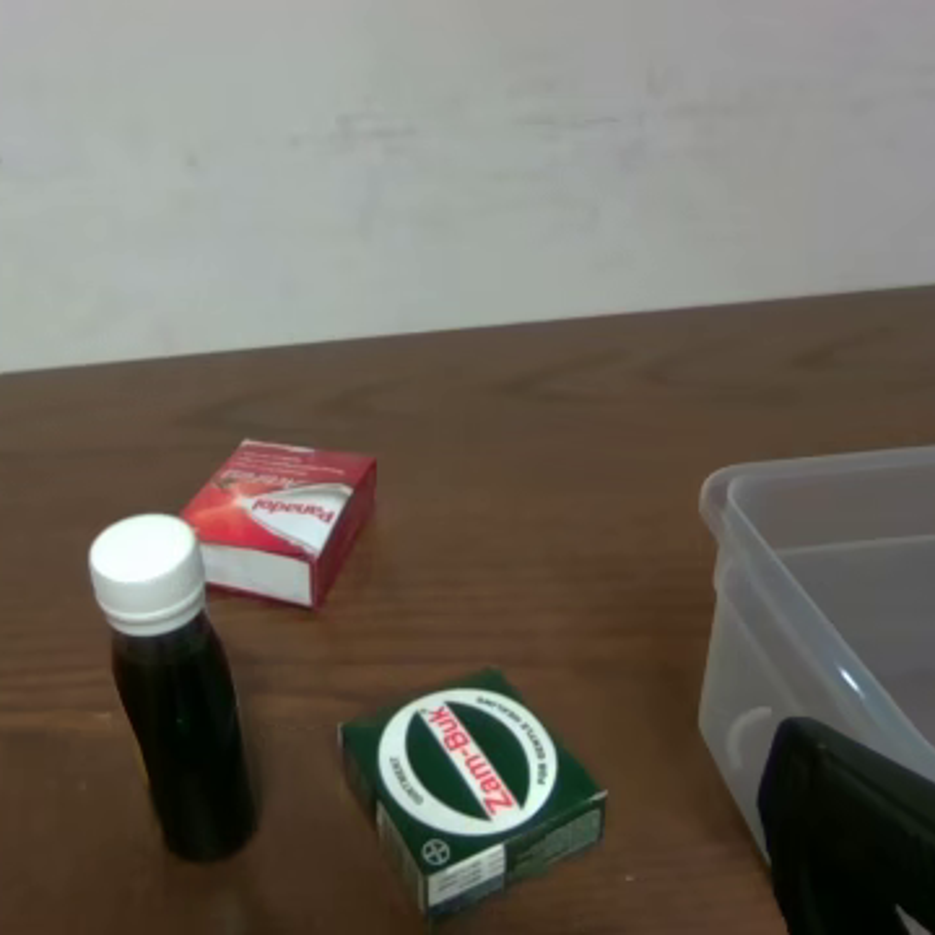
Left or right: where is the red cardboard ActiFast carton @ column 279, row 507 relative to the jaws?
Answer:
Pretty sure it's left.
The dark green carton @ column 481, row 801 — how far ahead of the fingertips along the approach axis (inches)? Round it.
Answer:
Still 4 in.
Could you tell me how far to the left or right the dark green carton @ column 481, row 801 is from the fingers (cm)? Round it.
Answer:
4 cm to the right, roughly.
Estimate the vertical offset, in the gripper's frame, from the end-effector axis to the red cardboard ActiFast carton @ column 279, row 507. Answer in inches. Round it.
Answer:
The gripper should go 4 in down.
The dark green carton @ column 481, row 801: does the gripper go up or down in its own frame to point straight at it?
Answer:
It's down in the gripper's frame.
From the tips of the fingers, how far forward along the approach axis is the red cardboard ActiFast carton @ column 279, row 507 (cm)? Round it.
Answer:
Around 26 cm to go.
